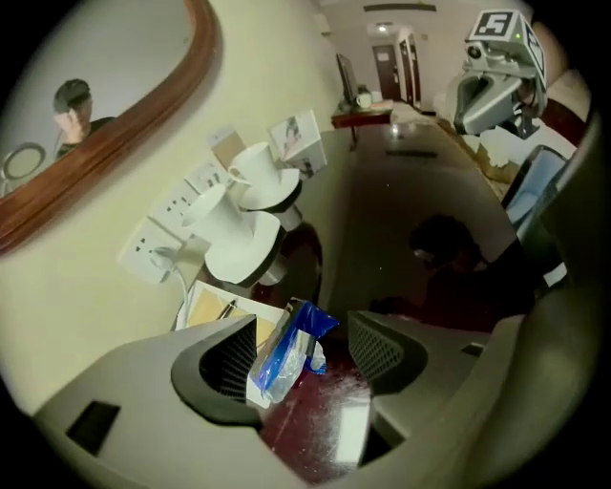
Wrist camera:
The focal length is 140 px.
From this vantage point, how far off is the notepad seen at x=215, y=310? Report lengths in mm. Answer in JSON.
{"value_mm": 181}
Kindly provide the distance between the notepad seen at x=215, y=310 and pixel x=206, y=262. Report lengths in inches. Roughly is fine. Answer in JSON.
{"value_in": 4}
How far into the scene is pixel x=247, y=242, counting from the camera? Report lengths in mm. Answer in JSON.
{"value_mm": 221}
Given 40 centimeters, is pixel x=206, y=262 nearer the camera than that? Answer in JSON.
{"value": true}
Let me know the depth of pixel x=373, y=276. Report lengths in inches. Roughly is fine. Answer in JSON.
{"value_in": 6}
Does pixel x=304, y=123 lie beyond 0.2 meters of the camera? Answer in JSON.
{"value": true}
